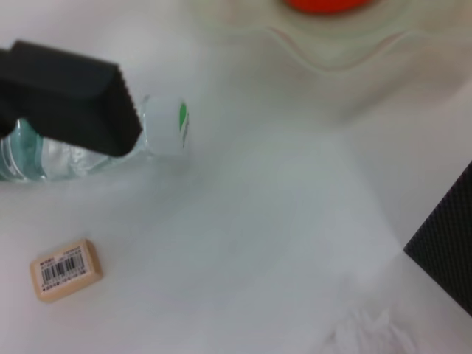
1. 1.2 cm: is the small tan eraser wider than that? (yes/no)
yes
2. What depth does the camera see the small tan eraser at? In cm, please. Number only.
23.4
